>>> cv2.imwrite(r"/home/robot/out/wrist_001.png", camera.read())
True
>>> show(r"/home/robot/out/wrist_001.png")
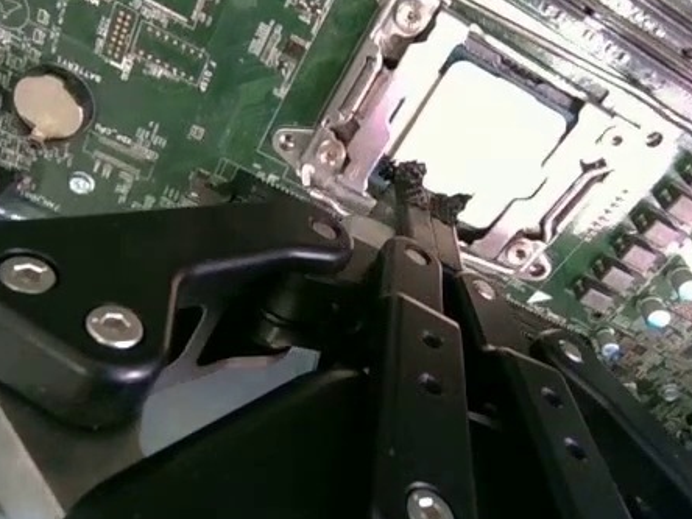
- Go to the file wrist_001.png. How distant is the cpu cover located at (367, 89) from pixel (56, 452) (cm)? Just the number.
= 12.9
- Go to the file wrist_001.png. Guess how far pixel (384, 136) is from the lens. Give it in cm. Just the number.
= 17.8
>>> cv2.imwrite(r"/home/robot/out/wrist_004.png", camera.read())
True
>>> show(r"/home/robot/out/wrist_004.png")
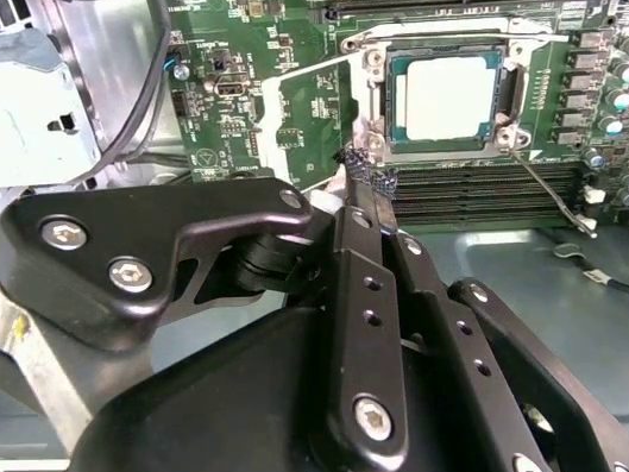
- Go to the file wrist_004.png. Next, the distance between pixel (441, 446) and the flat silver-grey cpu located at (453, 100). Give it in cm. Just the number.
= 20.1
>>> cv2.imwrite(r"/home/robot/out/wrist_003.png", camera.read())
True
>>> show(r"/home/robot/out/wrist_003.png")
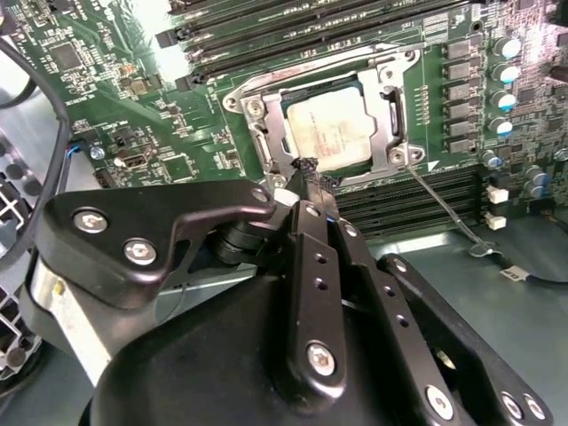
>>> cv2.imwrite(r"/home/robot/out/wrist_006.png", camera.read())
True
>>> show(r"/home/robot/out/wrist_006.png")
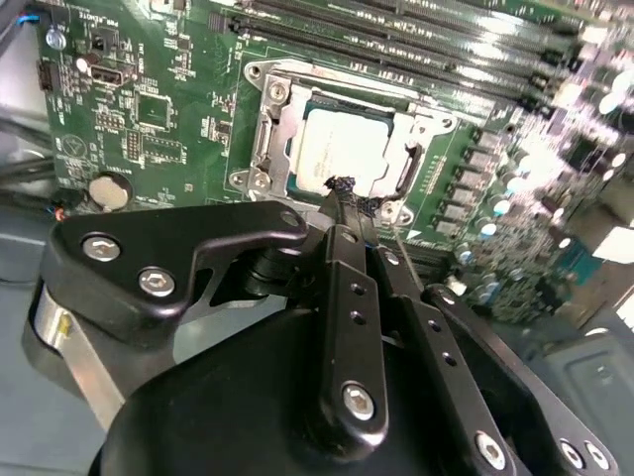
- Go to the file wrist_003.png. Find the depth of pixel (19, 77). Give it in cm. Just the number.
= 19.7
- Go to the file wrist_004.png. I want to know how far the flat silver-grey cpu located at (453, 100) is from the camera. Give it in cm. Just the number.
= 23.8
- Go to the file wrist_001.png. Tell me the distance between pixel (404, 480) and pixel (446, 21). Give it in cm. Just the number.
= 12.8
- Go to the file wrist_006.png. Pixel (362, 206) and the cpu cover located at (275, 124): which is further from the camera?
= cpu cover located at (275, 124)
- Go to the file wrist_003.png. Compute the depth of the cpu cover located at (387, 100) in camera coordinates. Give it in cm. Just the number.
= 18.1
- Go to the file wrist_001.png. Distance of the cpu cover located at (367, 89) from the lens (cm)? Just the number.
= 17.2
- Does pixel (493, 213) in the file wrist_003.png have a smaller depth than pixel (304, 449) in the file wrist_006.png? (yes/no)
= No
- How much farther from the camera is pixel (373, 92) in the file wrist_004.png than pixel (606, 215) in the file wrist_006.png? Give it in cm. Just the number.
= 4.1
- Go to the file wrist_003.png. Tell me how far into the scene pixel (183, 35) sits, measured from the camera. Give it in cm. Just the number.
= 16.9
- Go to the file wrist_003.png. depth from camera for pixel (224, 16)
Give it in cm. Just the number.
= 16.3
